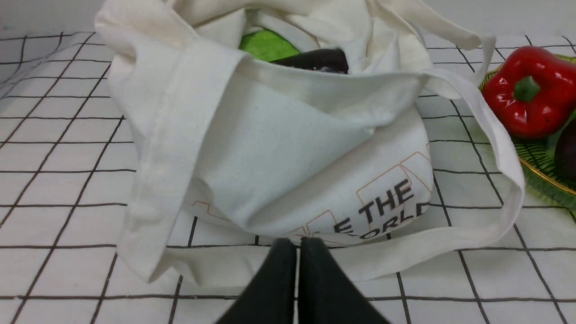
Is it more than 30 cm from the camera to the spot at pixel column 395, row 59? Nope.
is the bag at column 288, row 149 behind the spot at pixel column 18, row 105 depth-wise Nope.
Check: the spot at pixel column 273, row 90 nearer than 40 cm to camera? Yep.
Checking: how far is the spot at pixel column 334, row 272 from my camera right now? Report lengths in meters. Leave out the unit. 0.093
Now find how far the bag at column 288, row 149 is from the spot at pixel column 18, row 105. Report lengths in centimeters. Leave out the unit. 36.0
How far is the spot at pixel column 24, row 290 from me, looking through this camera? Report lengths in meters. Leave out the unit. 0.261
